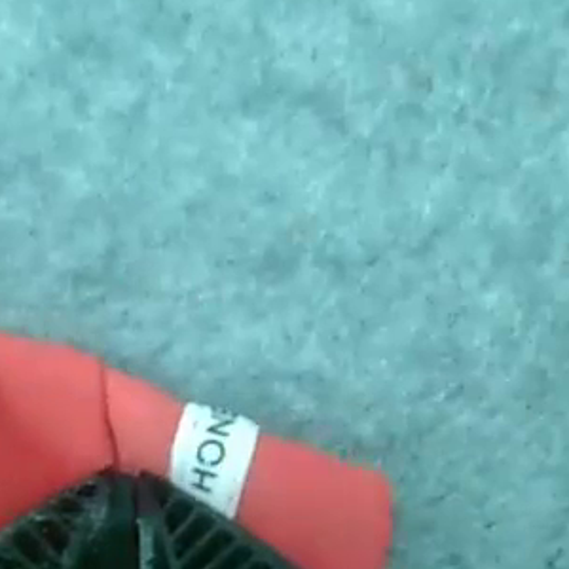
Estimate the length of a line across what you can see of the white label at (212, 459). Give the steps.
Actual span ≈ 1.1 cm
Edge pixels: (171, 447), (247, 470)
Span in the image = sqrt((247 - 171)^2 + (470 - 447)^2) = 79 px
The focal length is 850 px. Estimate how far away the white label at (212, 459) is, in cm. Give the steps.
Distance = focal length * actual span / span in the image = 850 * 1.1 / 79 = 11.8 cm
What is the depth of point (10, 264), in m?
0.113
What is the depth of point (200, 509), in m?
0.116
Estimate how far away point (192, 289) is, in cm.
11.5
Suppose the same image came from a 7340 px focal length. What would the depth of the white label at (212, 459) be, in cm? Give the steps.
Distance = focal length * actual span / span in the image = 7340 * 1.1 / 79 = 102.2 cm
